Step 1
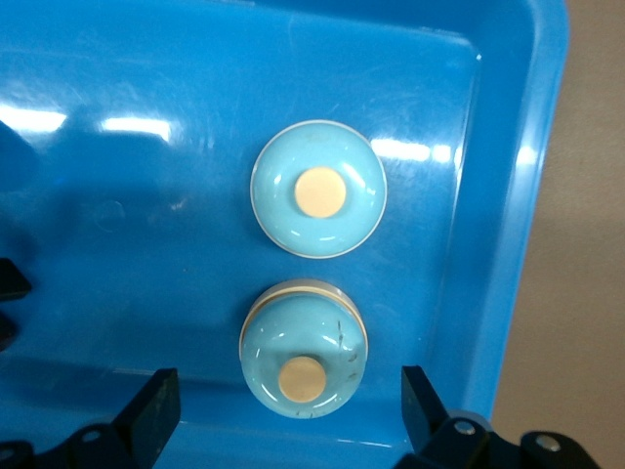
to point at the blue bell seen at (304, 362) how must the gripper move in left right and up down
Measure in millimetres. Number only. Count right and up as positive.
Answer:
6, 8
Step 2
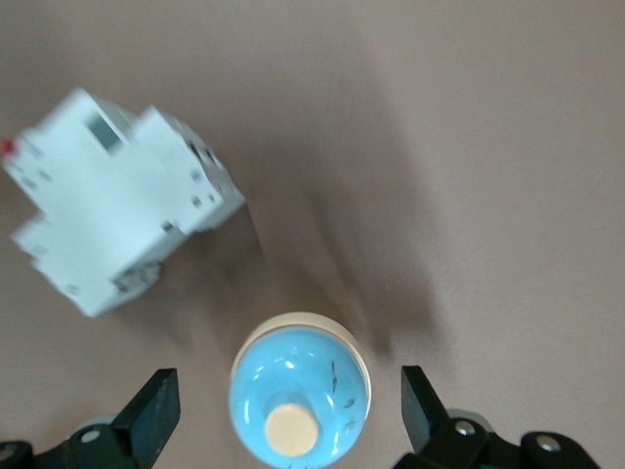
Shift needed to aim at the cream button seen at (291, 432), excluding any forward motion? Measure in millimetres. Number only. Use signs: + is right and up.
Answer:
2, -9
